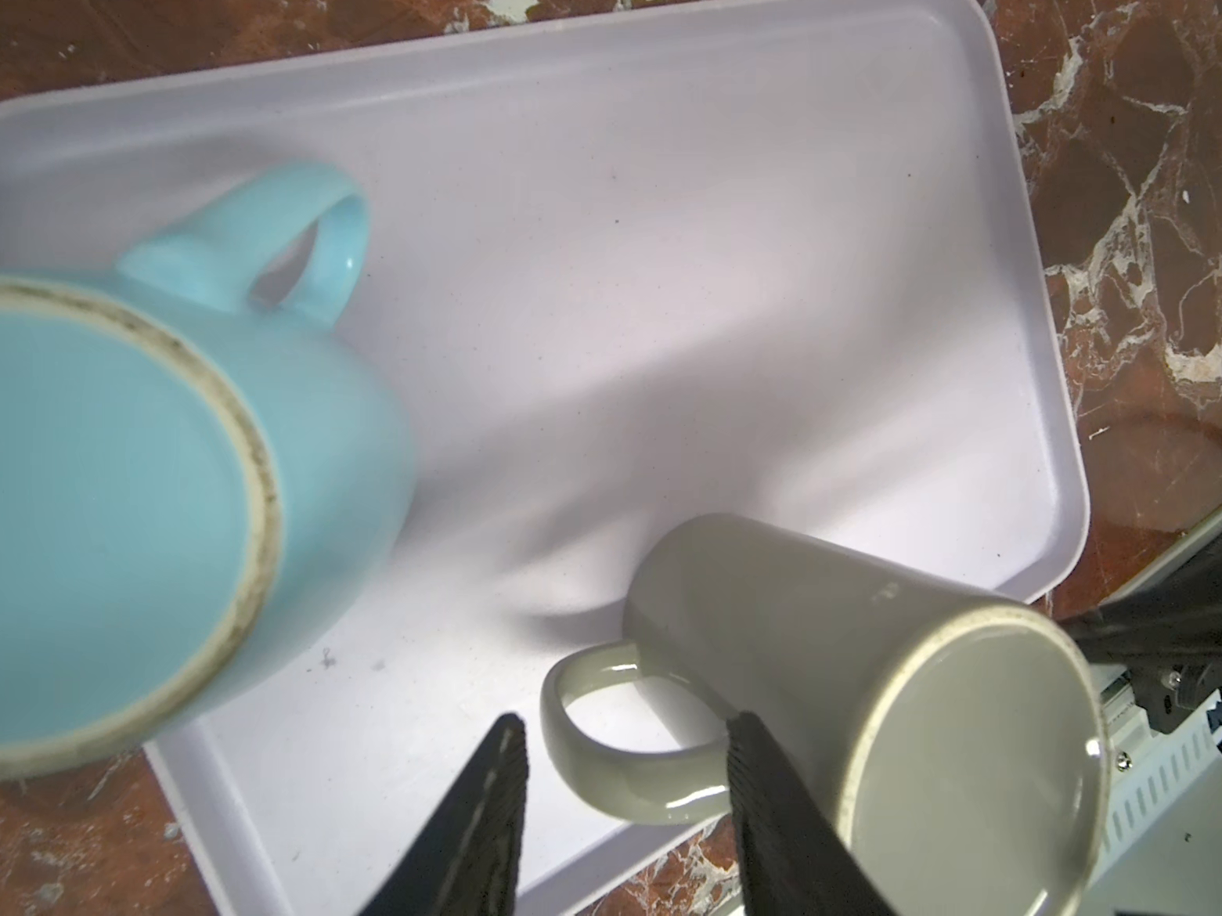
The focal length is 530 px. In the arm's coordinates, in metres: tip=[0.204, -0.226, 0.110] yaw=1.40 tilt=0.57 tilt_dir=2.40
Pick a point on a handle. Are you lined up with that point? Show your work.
Handle: pixel (612, 769)
Going straight down, the gripper lands at: (530, 600)
Error right in the image ≈ 0.006 m
Error up in the image ≈ -0.017 m
Image right, in the arm's axes = (cos(yaw), sin(yaw)) = (cos(1.40), sin(1.40)) = (0.170, 0.985)
Image up, in the arm's axes = (-sin(yaw), cos(yaw)) = (-0.985, 0.170)
Move = error right × image right + error up × image up = 0.006 × (0.170, 0.985) + (-0.017) × (-0.985, 0.170) = (0.018, 0.003) m
New position = tip + move = (0.204, -0.226) + (0.018, 0.003) = (0.222, -0.223) m
Length of the move = √(0.018² + 0.003²) = 0.018 m
Lined up (within 0.02 m)? 0.018 < 0.02, so yes
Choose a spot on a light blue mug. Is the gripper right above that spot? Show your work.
Light blue mug: pixel (84, 506)
Going straight down, the gripper lands at: (530, 600)
Error right in the image ≈ -0.074 m
Error up in the image ≈ 0.044 m
Image right, in the arm's axes = (cos(yaw), sin(yaw)) = (cos(1.40), sin(1.40)) = (0.170, 0.985)
Image up, in the arm's axes = (-sin(yaw), cos(yaw)) = (-0.985, 0.170)
Move = error right × image right + error up × image up = -0.074 × (0.170, 0.985) + 0.044 × (-0.985, 0.170) = (-0.056, -0.065) m
New position = tip + move = (0.204, -0.226) + (-0.056, -0.065) = (0.148, -0.291) m
Length of the move = √((-0.056)² + (-0.065)²) = 0.086 m
Lined up (within 0.02 m)? 0.086 ≥ 0.02, so no
